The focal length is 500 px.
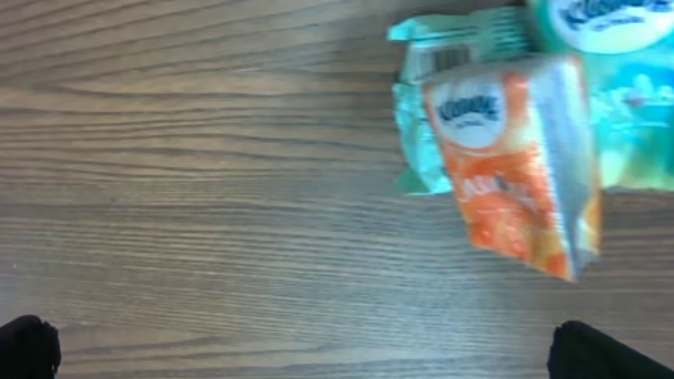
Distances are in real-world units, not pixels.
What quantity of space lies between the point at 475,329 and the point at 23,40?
28.7cm

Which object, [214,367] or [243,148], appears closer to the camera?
[243,148]

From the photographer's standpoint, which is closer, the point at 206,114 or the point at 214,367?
the point at 206,114

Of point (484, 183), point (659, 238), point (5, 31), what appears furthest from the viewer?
point (5, 31)

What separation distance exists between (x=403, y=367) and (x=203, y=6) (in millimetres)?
222

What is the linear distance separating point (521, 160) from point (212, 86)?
0.153 meters

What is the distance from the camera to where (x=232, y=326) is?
0.305m

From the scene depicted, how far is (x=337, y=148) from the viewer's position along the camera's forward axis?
0.246 m

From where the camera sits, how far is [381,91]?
0.231 m

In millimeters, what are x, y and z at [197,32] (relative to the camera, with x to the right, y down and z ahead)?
(-68, -76, 236)

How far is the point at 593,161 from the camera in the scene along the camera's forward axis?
0.169 metres

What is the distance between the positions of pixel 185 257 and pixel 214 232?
28 millimetres

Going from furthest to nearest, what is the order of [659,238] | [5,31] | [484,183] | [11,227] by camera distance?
1. [11,227]
2. [5,31]
3. [659,238]
4. [484,183]

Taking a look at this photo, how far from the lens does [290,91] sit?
239mm

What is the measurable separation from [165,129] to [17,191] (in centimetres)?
11.6

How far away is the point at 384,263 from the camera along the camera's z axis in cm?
26.7

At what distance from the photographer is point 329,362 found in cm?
30.2

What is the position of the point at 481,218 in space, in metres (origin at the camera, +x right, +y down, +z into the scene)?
(0.055, 0.011, 0.194)

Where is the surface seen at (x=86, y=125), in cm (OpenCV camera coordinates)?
(-13.9, -3.6, 26.8)

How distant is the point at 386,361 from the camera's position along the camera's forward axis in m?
0.293

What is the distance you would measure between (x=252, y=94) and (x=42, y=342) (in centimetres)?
17.1

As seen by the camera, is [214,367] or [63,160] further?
[214,367]

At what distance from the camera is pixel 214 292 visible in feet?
0.977
